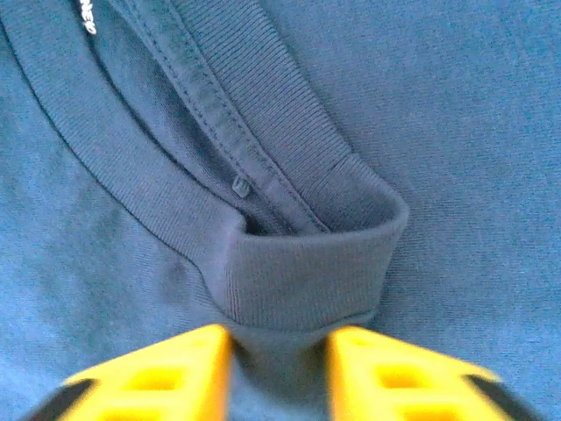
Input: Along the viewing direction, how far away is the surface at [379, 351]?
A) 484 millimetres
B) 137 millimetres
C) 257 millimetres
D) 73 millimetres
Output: D
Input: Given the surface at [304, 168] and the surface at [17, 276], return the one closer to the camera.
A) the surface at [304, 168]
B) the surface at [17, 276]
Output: A
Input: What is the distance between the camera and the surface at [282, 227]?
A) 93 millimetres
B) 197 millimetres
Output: A
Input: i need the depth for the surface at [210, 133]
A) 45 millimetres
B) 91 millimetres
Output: B
